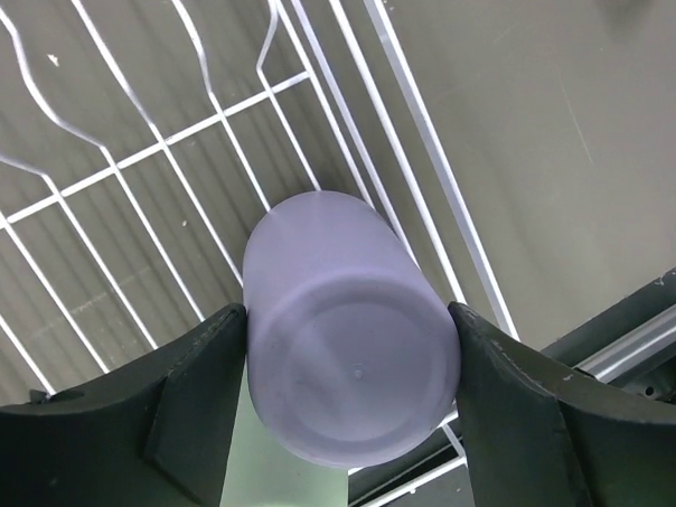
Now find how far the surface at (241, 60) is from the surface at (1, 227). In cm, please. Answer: 15.6 cm.
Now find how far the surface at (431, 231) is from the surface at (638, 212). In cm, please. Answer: 14.3 cm.
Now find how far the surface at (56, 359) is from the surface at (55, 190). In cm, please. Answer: 9.8 cm.
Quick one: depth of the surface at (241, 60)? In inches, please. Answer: 9.3 in.
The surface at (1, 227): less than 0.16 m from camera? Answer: No.
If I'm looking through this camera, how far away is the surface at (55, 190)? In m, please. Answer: 0.232 m.
